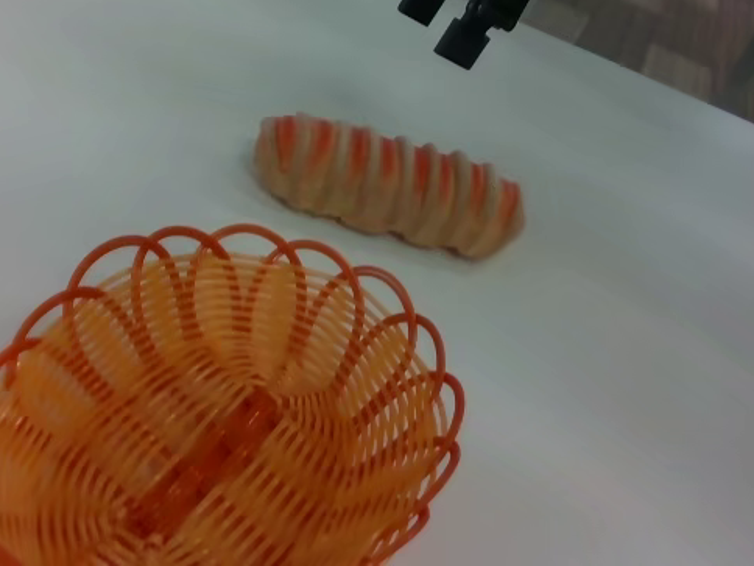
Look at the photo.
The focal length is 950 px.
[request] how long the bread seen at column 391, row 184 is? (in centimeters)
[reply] 13.7
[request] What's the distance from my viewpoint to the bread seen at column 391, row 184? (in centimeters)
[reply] 45.0
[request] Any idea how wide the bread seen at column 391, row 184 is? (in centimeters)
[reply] 5.1
